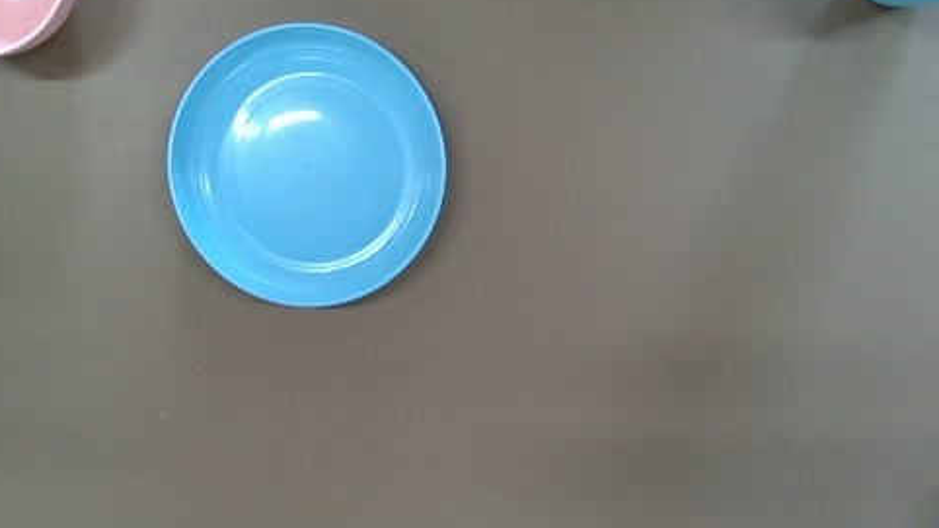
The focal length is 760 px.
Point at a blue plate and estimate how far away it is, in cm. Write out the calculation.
Pixel: (306, 141)
Edge pixels: (306, 24), (306, 304)
Span in the image = 304 - 24 = 280 px
Physical span ~ 20.2 cm
Depth = focal length * physical span / span in the image = 760 * 20.2 / 280 = 54.8 cm
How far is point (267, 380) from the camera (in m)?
0.587
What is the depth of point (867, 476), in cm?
58.0
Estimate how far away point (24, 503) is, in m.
0.611
